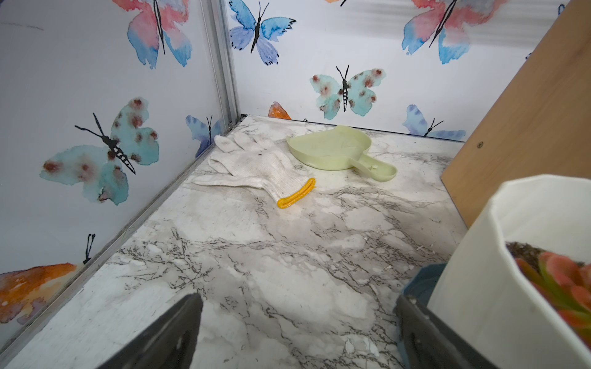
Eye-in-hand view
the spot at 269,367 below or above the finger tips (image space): Below
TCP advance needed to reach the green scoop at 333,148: 31 cm
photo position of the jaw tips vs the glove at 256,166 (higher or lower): Lower
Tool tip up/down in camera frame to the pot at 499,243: Up
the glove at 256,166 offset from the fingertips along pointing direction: 22 cm
